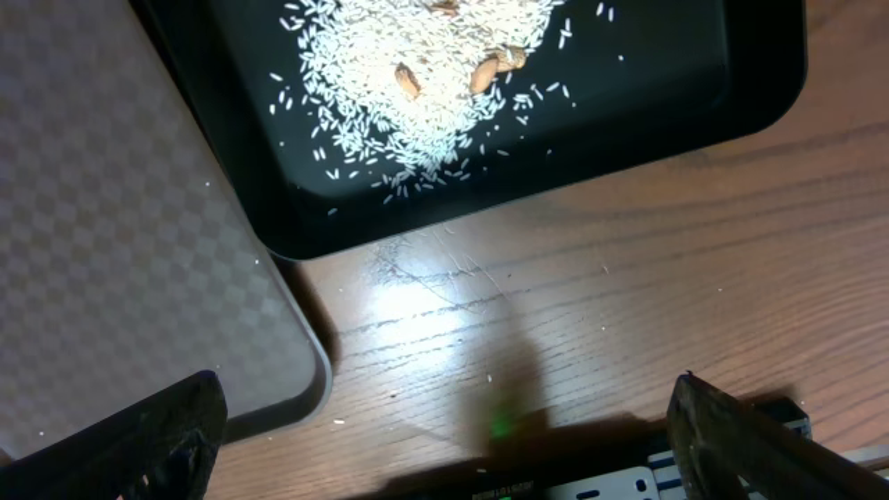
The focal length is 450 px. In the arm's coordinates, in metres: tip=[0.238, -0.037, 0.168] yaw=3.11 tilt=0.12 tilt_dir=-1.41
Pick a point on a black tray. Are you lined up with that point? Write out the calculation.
Black tray: at (702, 85)
Going straight down, the gripper lands at: (448, 212)
Gap right in the image: about 0.134 m
Gap up in the image: about 0.073 m
Image right, in the arm's axes = (cos(yaw), sin(yaw)) = (cos(3.11), sin(3.11)) = (-1.000, 0.032)
Image up, in the arm's axes = (-sin(yaw), cos(yaw)) = (-0.032, -1.000)
Move = gap right * image right + gap up * image up = 0.134 * (-1.000, 0.032) + 0.073 * (-0.032, -1.000) = (-0.136, -0.069) m
New position = tip + move = (0.238, -0.037) + (-0.136, -0.069) = (0.102, -0.106) m
Distance to move = sqrt((-0.136)^2 + (-0.069)^2) = 0.153 m
Lined up (within 0.02 m)? 0.153 >= 0.02, so no
